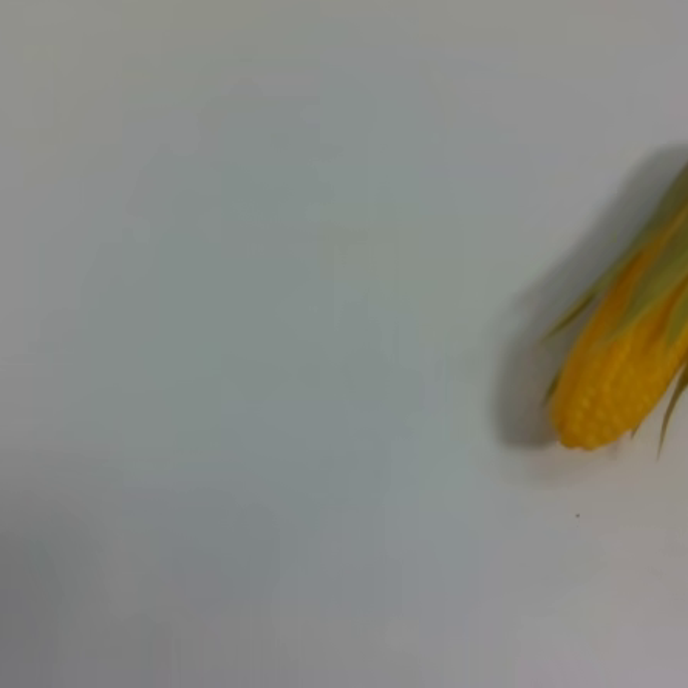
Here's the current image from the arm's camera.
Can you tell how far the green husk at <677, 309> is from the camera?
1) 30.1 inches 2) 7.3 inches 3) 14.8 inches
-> 3
